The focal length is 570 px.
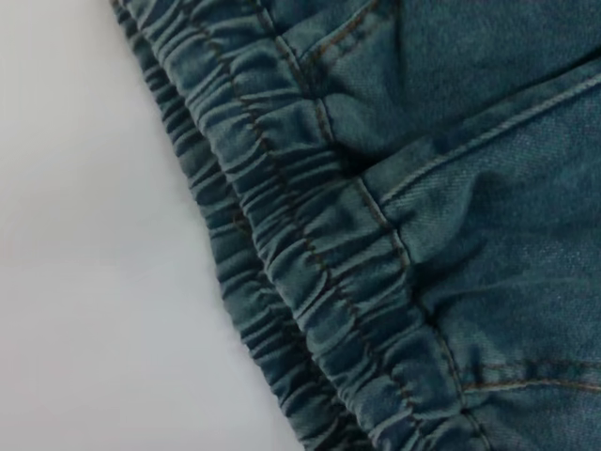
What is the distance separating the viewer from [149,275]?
22.4 cm

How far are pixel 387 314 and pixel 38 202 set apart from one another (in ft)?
0.469

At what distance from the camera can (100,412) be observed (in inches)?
8.82

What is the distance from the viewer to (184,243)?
22.3 cm

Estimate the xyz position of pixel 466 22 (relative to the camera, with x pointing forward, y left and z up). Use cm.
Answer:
(21.0, -6.2, 7.5)

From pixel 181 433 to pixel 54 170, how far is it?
11.4 centimetres

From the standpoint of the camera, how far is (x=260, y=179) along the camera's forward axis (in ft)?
0.680

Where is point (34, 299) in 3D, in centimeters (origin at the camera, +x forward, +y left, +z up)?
(22.8, 10.3, -2.8)

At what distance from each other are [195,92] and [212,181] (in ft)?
0.109

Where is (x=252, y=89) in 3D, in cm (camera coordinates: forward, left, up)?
(20.9, 1.5, 5.0)

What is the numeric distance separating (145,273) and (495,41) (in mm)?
157

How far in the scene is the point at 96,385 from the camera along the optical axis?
22.5 cm

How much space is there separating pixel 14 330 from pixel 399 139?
0.167 meters

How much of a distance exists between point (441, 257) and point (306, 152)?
0.062 m

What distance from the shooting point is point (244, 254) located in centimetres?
21.8

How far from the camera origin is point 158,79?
0.223m

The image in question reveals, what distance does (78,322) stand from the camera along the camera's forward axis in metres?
0.226

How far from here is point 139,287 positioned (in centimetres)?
22.4
